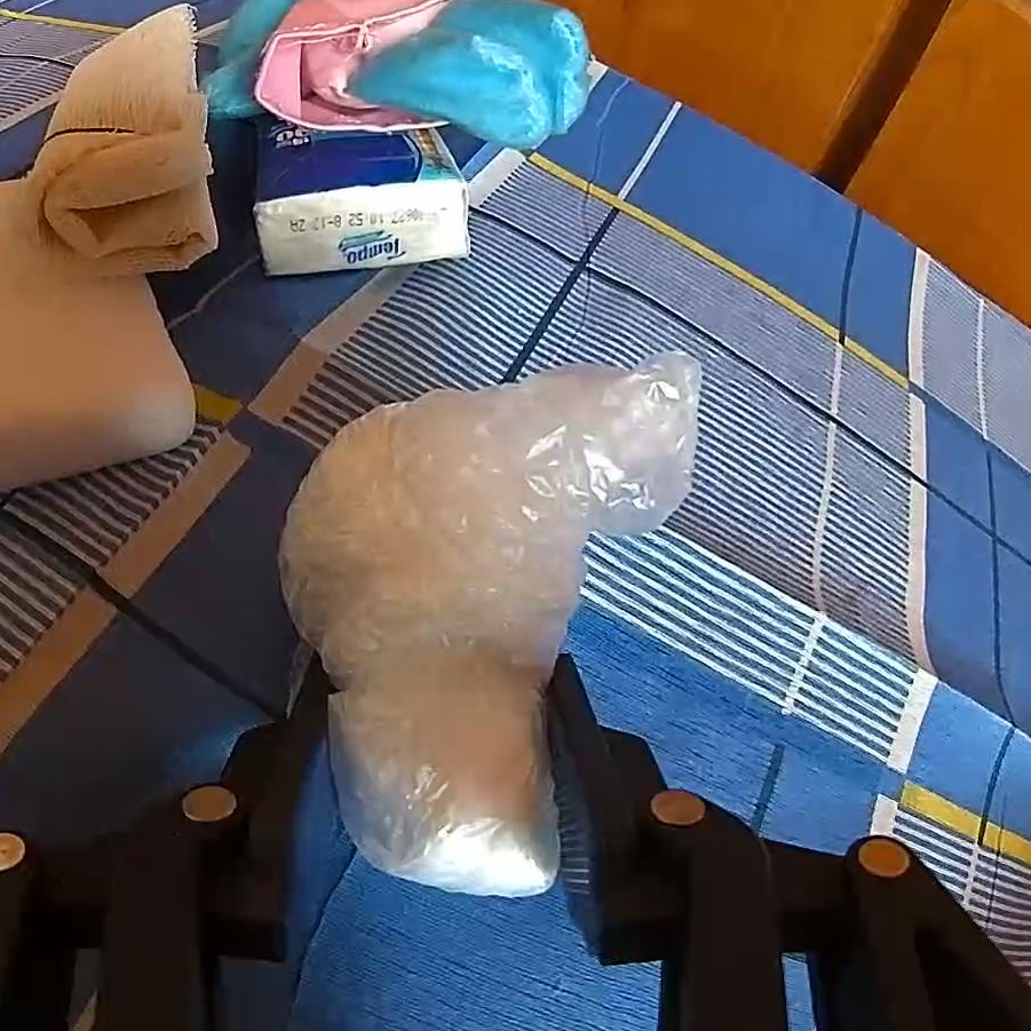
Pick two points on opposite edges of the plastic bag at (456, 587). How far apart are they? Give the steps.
Actual span ~ 4.7 cm
Endpoints: (282, 528), (568, 626)
Span in the image = sqrt((568 - 282)**2 + (626 - 528)**2) = 302 px
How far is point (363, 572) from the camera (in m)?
0.098
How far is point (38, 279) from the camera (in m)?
0.129
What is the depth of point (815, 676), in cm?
14.1
